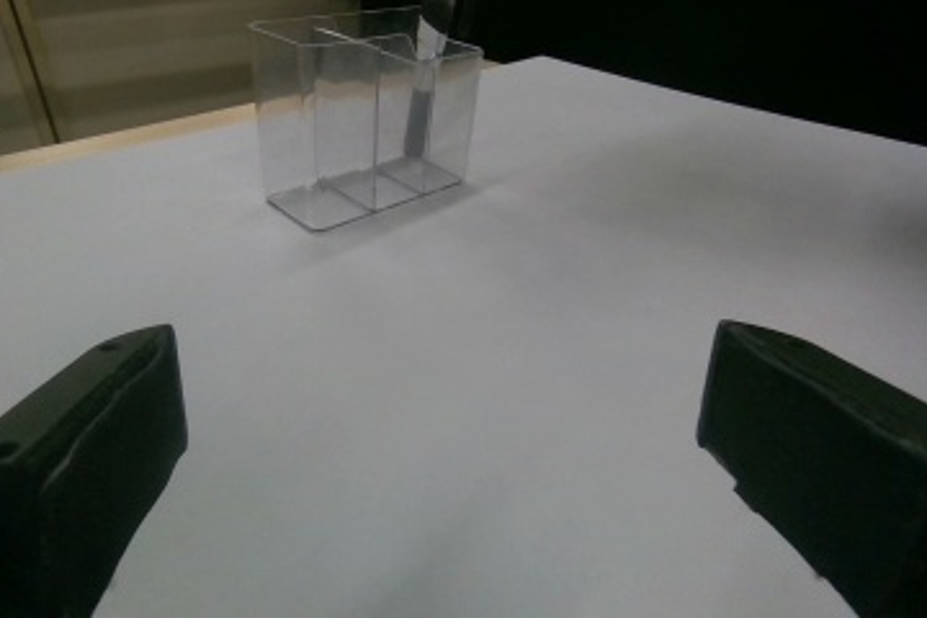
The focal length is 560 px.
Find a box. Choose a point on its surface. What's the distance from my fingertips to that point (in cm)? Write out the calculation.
Where the fingertips would meet: pixel (434, 346), depth ≈ 11.4 cm
Box: pixel (369, 117), depth ≈ 29.9 cm
Ahead = object depth - fingertip depth = 29.9 - 11.4 = 18.5 cm
Right of the fingertips ≈ -1.9 cm
Down from the fingertips ≈ -11.1 cm
Distance = sqrt(ahead^2 + right^2 + down^2) = sqrt(18.5^2 + (-1.9)^2 + (-11.1)^2) = 21.7 cm
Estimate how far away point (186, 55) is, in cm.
147.0
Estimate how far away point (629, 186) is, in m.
0.39
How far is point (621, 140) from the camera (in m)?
0.46
